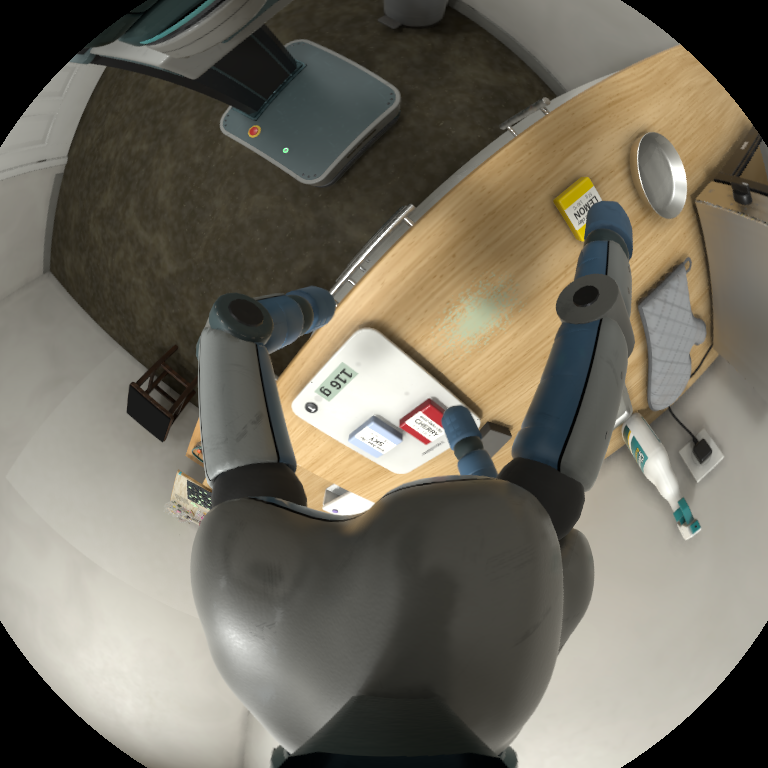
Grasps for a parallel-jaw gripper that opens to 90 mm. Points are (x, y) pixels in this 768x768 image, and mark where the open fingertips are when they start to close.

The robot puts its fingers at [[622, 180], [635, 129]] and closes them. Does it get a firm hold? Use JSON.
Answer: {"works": false, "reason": "blocked"}

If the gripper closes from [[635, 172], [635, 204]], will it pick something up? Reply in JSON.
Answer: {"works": false, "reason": "slips"}

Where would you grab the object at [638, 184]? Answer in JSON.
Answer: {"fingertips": [[616, 173], [643, 168]]}

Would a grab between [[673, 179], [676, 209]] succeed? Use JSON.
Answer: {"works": false, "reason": "finger_hits_object"}

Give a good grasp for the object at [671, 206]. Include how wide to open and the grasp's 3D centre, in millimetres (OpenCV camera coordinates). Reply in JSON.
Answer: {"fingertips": [[661, 193], [681, 215]], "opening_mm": 58, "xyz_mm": [380, -236, 149]}

